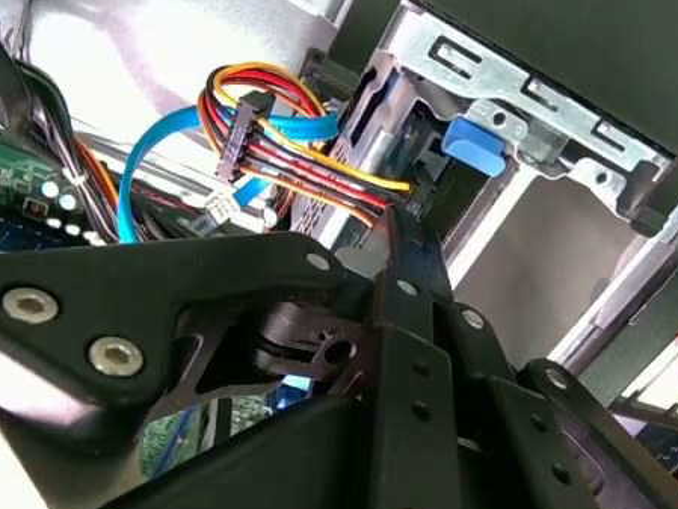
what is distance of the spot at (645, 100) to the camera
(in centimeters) approx. 13.8 centimeters
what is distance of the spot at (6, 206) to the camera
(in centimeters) approx. 30.8 centimeters
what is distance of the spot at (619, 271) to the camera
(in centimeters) approx. 17.7 centimeters
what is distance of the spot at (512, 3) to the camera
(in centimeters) approx. 12.6 centimeters
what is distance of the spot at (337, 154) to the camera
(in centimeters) approx. 21.1 centimeters
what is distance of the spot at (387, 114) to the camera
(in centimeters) approx. 17.6 centimeters
